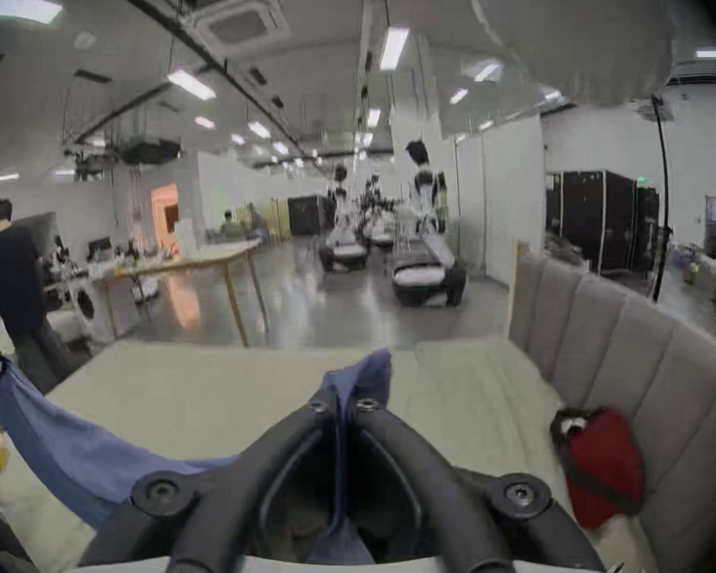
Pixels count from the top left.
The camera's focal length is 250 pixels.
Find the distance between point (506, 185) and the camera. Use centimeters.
230.0
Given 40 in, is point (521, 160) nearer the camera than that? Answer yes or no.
No
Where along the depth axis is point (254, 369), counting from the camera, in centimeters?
85.3
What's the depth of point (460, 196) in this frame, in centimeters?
344.3
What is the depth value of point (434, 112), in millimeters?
4677
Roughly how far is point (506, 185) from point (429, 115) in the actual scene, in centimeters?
365.3
